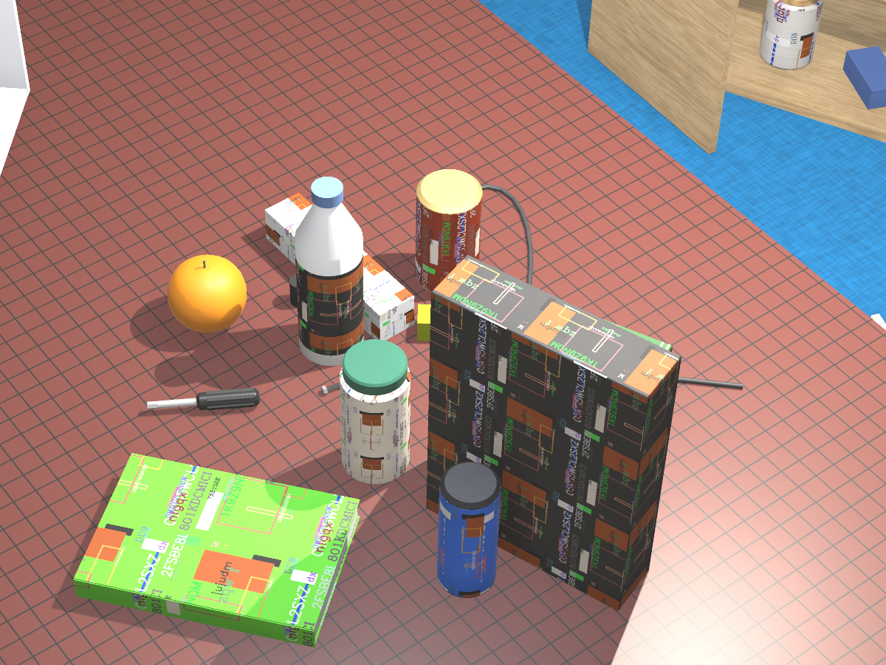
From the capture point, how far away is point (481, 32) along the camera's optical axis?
2.384m

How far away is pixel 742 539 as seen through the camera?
73.43 inches

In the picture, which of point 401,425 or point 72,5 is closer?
point 401,425

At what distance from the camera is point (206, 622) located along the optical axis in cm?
178.5

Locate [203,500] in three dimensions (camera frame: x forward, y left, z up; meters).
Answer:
(1.852, 0.220, -0.154)

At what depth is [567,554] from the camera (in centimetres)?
179.6

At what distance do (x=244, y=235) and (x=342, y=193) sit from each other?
28.3 centimetres

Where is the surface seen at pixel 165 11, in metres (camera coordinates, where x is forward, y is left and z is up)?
(2.400, 0.331, 0.382)

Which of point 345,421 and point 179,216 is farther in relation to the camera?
point 179,216

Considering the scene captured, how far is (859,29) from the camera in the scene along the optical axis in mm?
3362

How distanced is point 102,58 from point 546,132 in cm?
52.4

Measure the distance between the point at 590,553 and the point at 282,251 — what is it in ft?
1.743

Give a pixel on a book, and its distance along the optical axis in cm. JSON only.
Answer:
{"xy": [219, 549], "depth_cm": 181.3}

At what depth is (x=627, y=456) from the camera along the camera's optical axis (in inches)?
65.35

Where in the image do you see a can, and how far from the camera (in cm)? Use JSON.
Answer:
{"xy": [446, 224], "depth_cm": 200.1}

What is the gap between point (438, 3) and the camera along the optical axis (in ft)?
7.945

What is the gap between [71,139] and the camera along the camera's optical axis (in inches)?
88.04

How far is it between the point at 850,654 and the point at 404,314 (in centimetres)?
55.7

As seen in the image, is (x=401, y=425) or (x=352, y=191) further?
(x=352, y=191)
